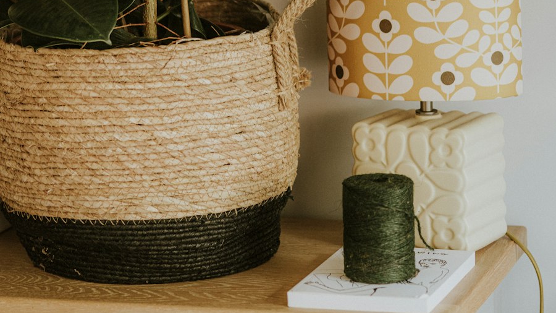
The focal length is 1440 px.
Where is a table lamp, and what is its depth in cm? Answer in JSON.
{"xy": [430, 53], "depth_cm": 152.1}
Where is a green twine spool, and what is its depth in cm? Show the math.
Position in the image: (378, 228)
Opposite edges: (378, 174), (380, 282)
Size in the image = √((380 − 378)² + (282 − 174)²) = 108 px
Real size ≈ 10.6 cm
Distance = focal length × real size / size in the image = 1440 × 10.6 / 108 = 141.3 cm
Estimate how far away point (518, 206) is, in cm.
170.6
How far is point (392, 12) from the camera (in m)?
1.532
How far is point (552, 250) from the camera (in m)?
1.695
